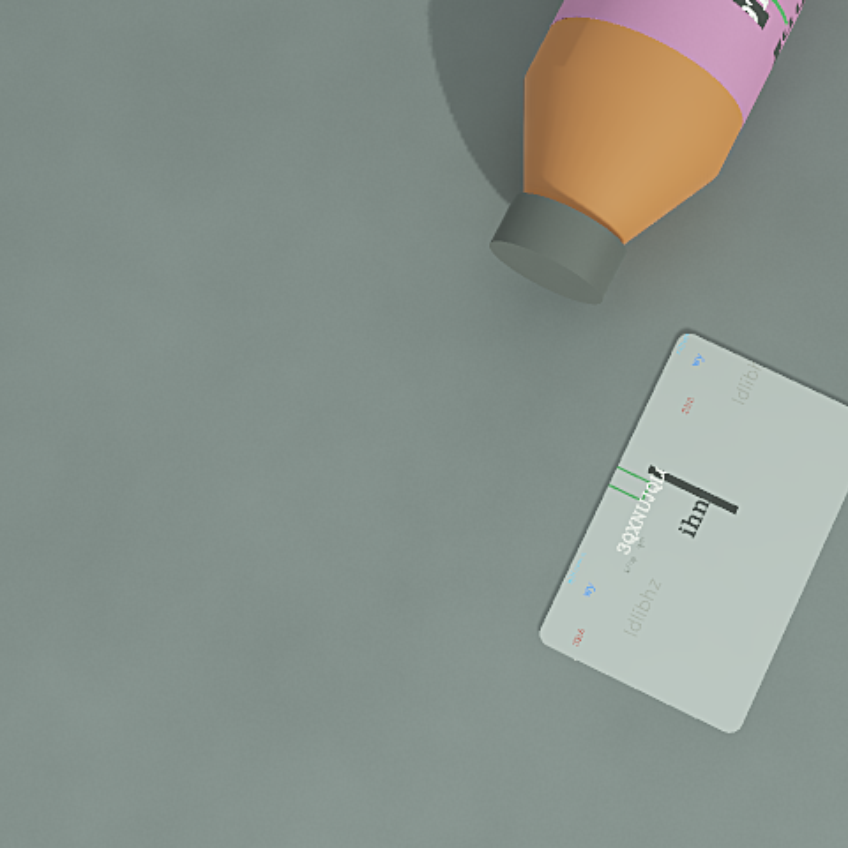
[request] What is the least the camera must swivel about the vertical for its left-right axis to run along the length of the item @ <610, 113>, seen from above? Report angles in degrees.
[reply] 63
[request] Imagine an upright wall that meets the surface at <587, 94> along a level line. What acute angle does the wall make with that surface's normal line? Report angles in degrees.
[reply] 33
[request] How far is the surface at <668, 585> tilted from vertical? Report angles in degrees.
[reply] 90
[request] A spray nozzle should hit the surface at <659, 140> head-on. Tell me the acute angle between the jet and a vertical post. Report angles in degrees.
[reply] 39
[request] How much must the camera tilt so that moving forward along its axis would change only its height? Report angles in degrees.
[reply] 9
